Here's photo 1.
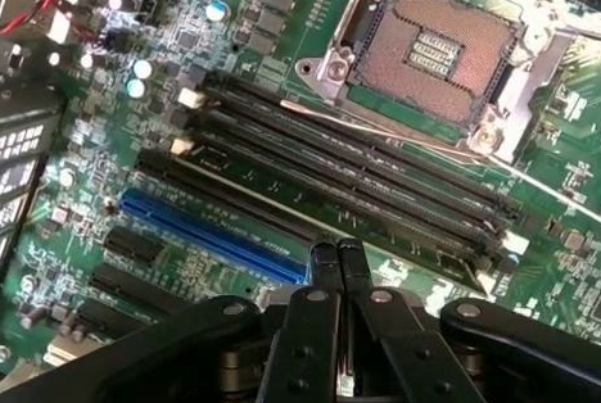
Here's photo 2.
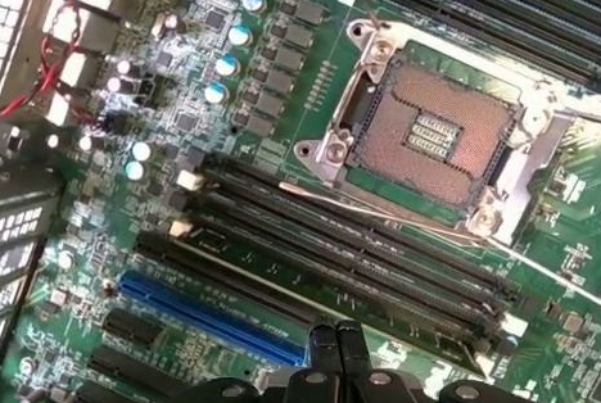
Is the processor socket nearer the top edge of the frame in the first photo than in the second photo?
yes

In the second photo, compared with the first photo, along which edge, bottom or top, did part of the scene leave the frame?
bottom

